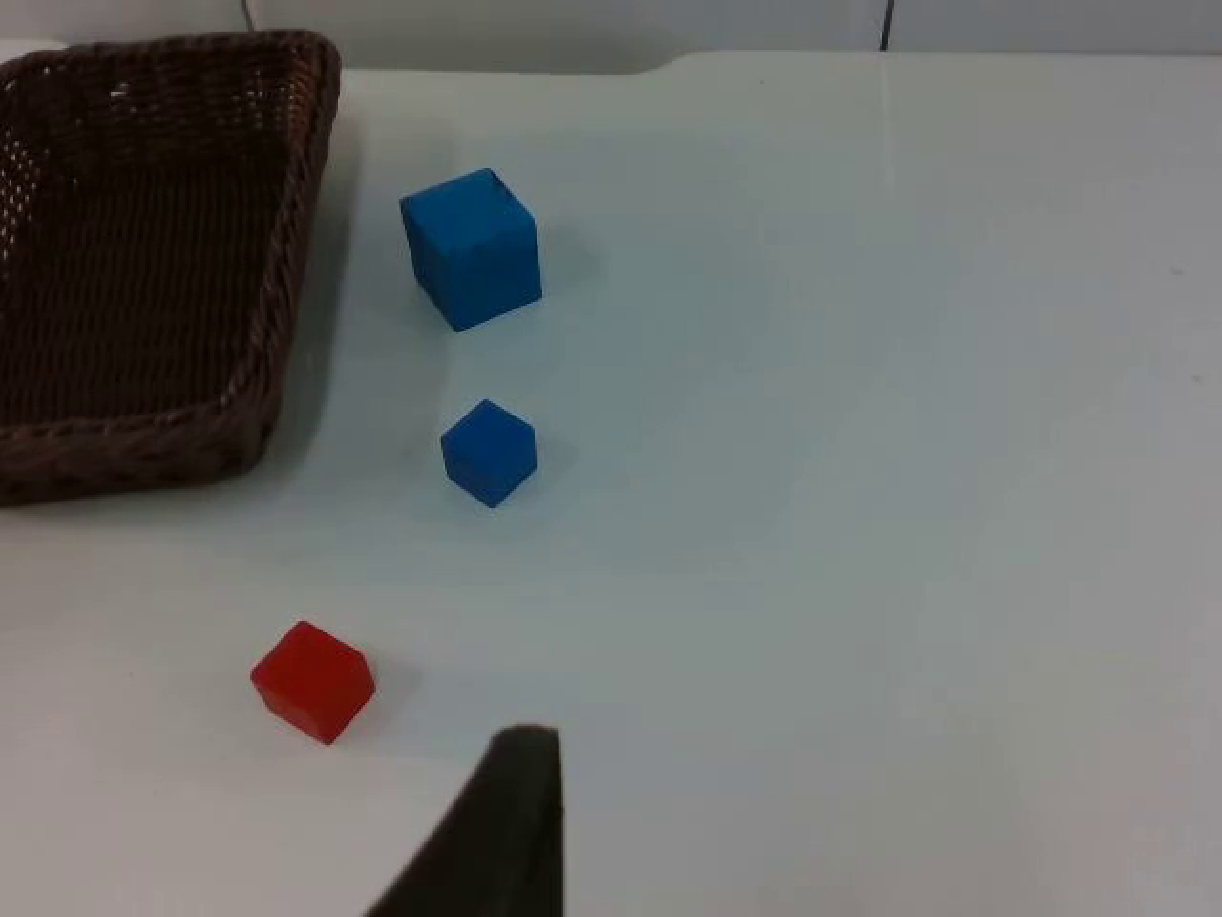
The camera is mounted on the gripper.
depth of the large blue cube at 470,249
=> I'd say 53.5 centimeters.
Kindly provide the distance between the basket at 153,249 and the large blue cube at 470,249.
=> About 18.6 centimeters apart.
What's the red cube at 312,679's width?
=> Just about 4.0 centimeters.
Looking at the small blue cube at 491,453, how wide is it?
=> It measures about 4.1 centimeters.
